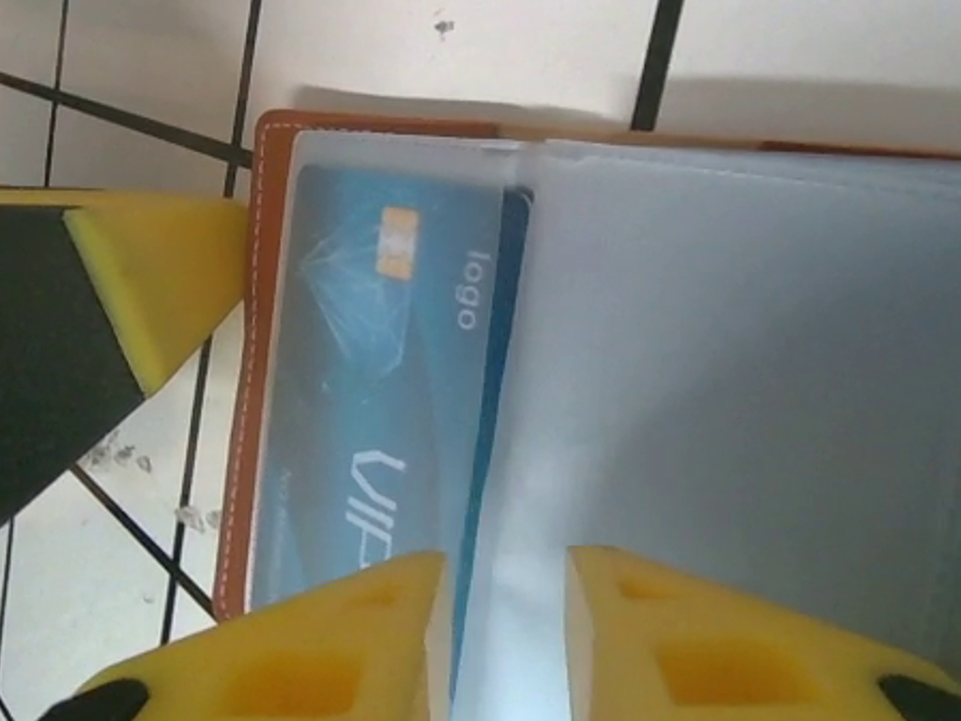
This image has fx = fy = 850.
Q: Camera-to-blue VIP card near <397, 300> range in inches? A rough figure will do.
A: 5 in
